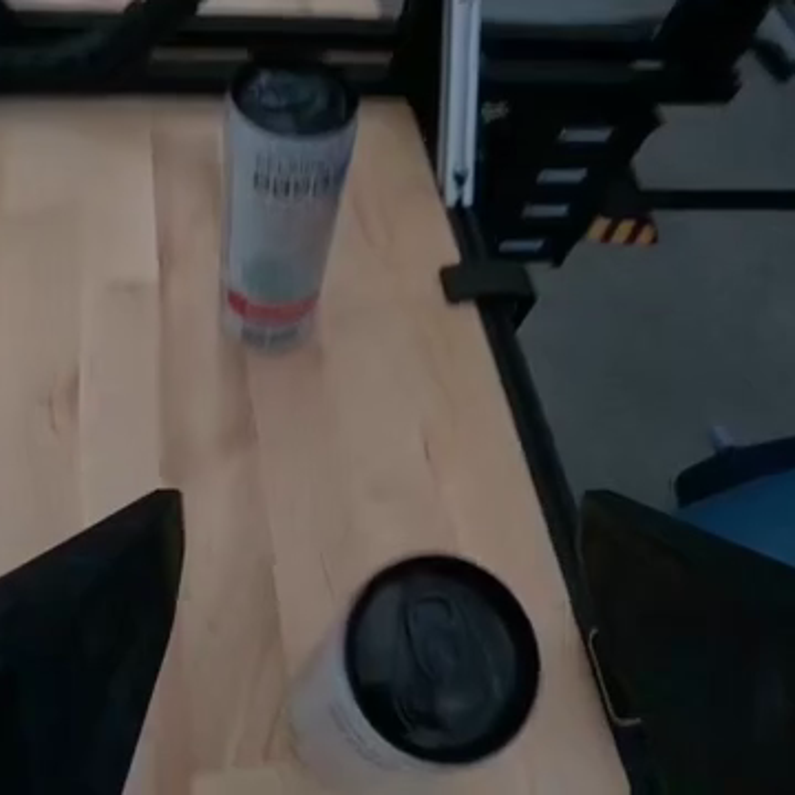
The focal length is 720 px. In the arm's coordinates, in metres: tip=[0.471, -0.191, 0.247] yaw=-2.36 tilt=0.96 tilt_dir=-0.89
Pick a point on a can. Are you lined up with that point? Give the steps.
Can: pixel (414, 694)
Where the gripper would land, going straight down: (266, 766)
Gap right in the picture ≈ 0.026 m
Gap up in the picture ≈ -0.005 m (measured parallel to the ground, though from here the point appears above the landing spot)
Picture right, in the arm's axes = (cos(yaw), sin(yaw)) = (cos(-2.36), sin(-2.36)) = (-0.710, -0.704)
Picture up, in the arm's axes = (-sin(yaw), cos(yaw)) = (0.704, -0.710)
Move = gap right · picture right + gap up · picture up = 0.026 · (-0.710, -0.704) + (-0.005) · (0.704, -0.710) = (-0.022, -0.015) m
Goal = tip + move = (0.471, -0.191) + (-0.022, -0.015) = (0.449, -0.206) m
Length of the move = √((-0.022)² + (-0.015)²) = 0.027 m
Lined up (within 0.02 m)? 0.027 ≥ 0.02, so no
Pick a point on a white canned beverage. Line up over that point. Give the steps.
White canned beverage: pixel (290, 109)
Where the gripper would land, going straight down: (266, 766)
Gap right in the picture ≈ -0.014 m (measured parallel to the ground, though from here the point appears right of the landing spot)
Gap up in the picture ≈ 0.216 m
Picture right, in the arm's axes = (cos(yaw), sin(yaw)) = (cos(-2.36), sin(-2.36)) = (-0.710, -0.704)
Picture up, in the arm's axes = (-sin(yaw), cos(yaw)) = (0.704, -0.710)
Move = gap right · picture right + gap up · picture up = -0.014 · (-0.710, -0.704) + 0.216 · (0.704, -0.710) = (0.162, -0.144) m
Goal = tip + move = (0.471, -0.191) + (0.162, -0.144) = (0.633, -0.335) m
Length of the move = √(0.162² + (-0.144)²) = 0.217 m
Lined up already (within 0.02 m)? 0.217 ≥ 0.02, so no
